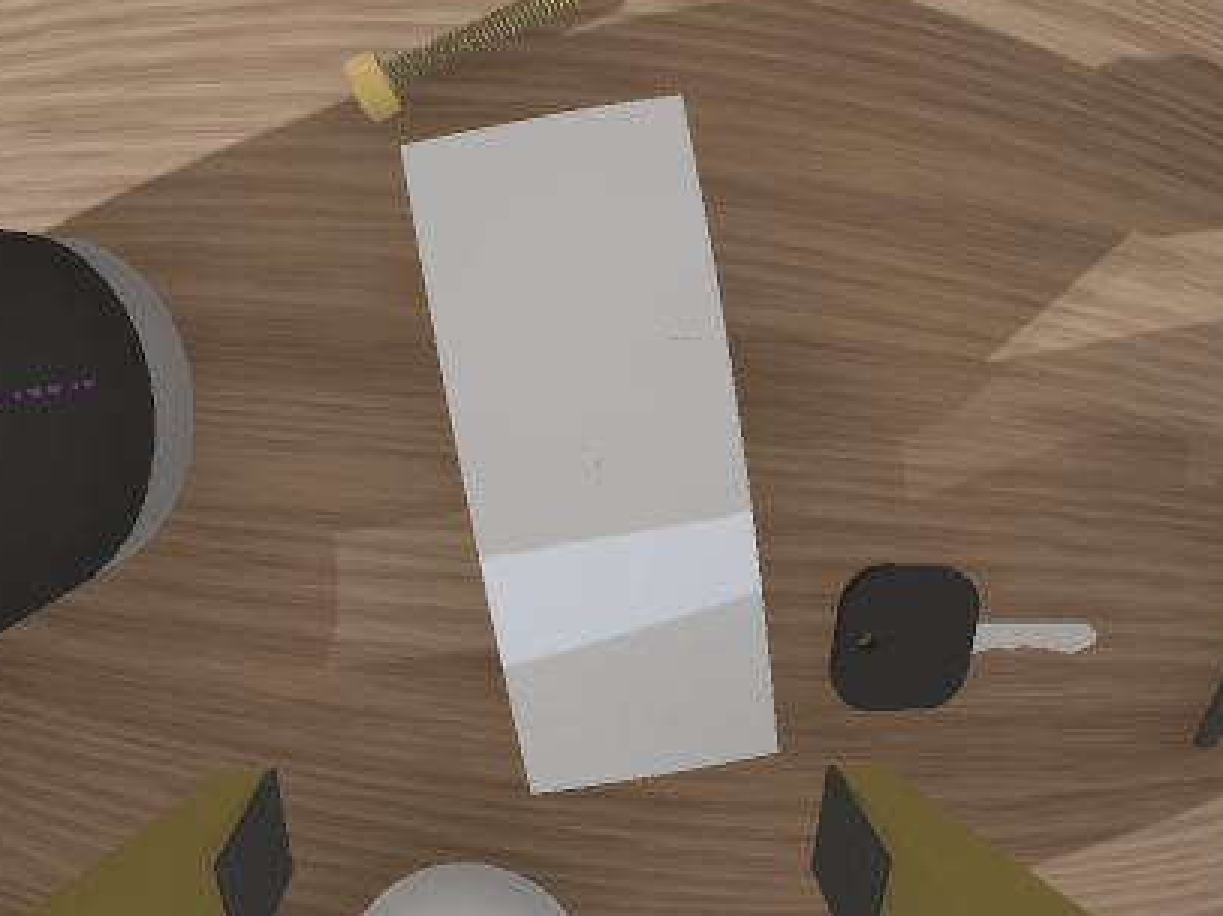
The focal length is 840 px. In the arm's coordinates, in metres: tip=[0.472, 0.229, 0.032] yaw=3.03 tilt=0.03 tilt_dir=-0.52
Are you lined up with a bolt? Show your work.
Bolt: pixel (384, 82)
Where the gripper would land: (554, 770)
Error right in the image ≈ -0.026 m
Error up in the image ≈ 0.100 m
Image right, in the arm's axes = (cos(yaw), sin(yaw)) = (cos(3.03), sin(3.03)) = (-0.994, 0.111)
Image up, in the arm's axes = (-sin(yaw), cos(yaw)) = (-0.111, -0.994)
Move = error right × image right + error up × image up = -0.026 × (-0.994, 0.111) + 0.100 × (-0.111, -0.994) = (0.015, -0.102) m
New position = tip + move = (0.472, 0.229) + (0.015, -0.102) = (0.487, 0.127) m
Length of the move = √(0.015² + (-0.102)²) = 0.103 m
Lined up (within 0.02 m)? 0.103 ≥ 0.02, so no
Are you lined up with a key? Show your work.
Key: pixel (923, 637)
Where the gripper would land: (554, 770)
Error right in the image ≈ 0.066 m
Error up in the image ≈ 0.007 m
Image right, in the arm's axes = (cos(yaw), sin(yaw)) = (cos(3.03), sin(3.03)) = (-0.994, 0.111)
Image up, in the arm's axes = (-sin(yaw), cos(yaw)) = (-0.111, -0.994)
Move = error right × image right + error up × image up = 0.066 × (-0.994, 0.111) + 0.007 × (-0.111, -0.994) = (-0.066, 0.000) m
New position = tip + move = (0.472, 0.229) + (-0.066, 0.000) = (0.406, 0.229) m
Length of the move = √((-0.066)² + 0.000²) = 0.066 m
Lined up (within 0.02 m)? 0.066 ≥ 0.02, so no
